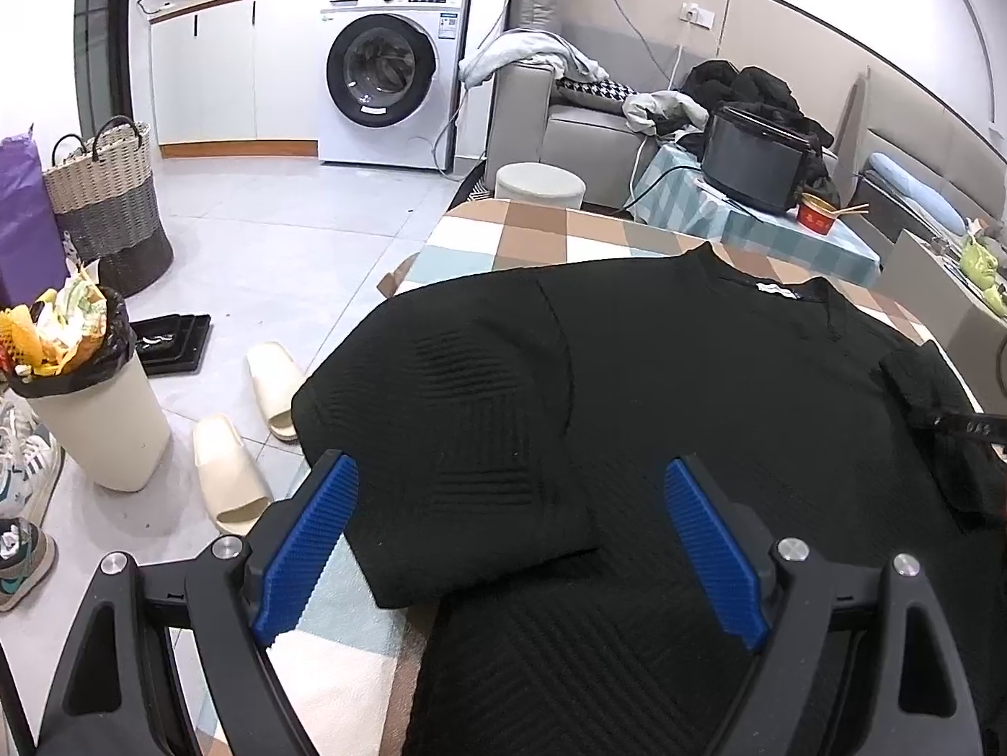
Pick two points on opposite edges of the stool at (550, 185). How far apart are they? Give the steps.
Real size ≈ 27.7 cm
Edge pixels: (496, 177), (584, 191)
Size in pixels = sqrt((584 - 496)^2 + (191 - 177)^2) = 89 px
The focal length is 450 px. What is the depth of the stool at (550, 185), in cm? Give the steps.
Distance from the camera = focal length * real size / size in pixels = 450 * 27.7 / 89 = 140.1 cm
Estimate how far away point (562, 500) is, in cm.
18.1
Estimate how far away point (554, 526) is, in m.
0.165
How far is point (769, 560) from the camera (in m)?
0.063
